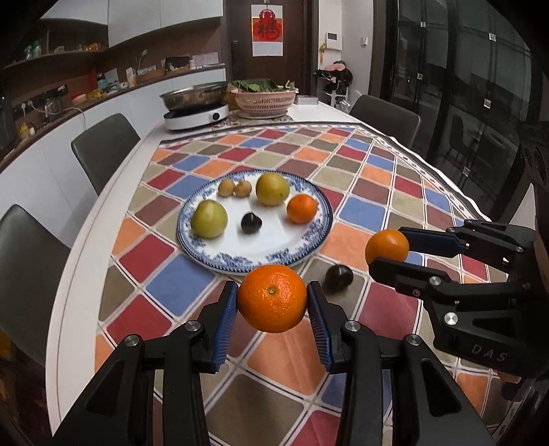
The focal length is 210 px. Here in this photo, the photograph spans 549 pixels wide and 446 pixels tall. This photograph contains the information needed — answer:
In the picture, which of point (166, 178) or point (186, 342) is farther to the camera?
point (166, 178)

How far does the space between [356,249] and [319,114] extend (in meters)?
0.714

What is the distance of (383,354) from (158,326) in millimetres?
210

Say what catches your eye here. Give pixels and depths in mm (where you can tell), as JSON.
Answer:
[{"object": "round orange", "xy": [272, 302], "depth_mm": 101}, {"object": "desk", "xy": [85, 240]}, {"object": "blue-rimmed plate", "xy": [219, 264], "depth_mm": 227}, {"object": "checkered cloth", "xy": [377, 164], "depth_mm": 429}]

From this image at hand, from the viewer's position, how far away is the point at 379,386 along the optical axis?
0.044 m

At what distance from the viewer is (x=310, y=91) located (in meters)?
1.909

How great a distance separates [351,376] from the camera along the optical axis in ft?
0.175

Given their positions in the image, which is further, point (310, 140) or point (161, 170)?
point (310, 140)

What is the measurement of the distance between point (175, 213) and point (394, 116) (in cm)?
81.3

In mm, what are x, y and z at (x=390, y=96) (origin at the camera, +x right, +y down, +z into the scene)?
(1058, -1227, 1374)

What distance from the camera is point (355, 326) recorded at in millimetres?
75

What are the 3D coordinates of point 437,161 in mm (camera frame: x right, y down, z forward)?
(1203, -520, 1114)

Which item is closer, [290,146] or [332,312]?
[332,312]

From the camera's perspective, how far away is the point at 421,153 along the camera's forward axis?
1.264 metres

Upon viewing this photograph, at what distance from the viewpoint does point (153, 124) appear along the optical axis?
1.476 metres

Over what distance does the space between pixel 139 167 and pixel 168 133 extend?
0.270m

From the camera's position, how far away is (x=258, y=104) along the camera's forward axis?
2.005 feet

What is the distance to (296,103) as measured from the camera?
0.903 m
